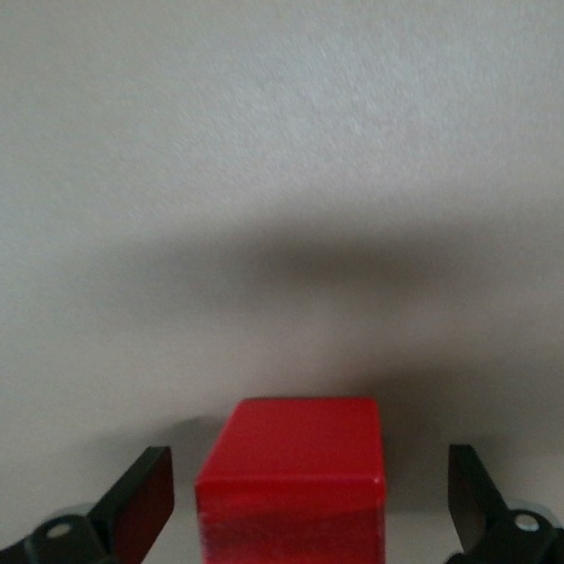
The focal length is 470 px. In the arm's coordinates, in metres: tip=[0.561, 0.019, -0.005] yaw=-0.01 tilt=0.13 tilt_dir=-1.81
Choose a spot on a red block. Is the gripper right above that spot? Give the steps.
Red block: at (291, 474)
Where the gripper would land: (311, 456)
Offset right in the picture ~ -0.001 m
Offset up in the picture ~ 0.020 m (as if seen from straight overhead; perspective puts the point's pixel below the landing spot)
Picture right, in the arm's axes = (cos(yaw), sin(yaw)) = (cos(-0.01), sin(-0.01)) = (1.000, -0.010)
Picture up, in the arm's axes = (-sin(yaw), cos(yaw)) = (0.010, 1.000)
Move = offset right * picture right + offset up * picture up = -0.001 * (1.000, -0.010) + 0.020 * (0.010, 1.000) = (-0.001, 0.020) m
Goal = tip + move = (0.561, 0.019) + (-0.001, 0.020) = (0.560, 0.039) m
Length of the move = sqrt((-0.001)**2 + 0.020**2) = 0.02002 m
Lined up (within 0.02 m)? 0.02002 >= 0.02, so no
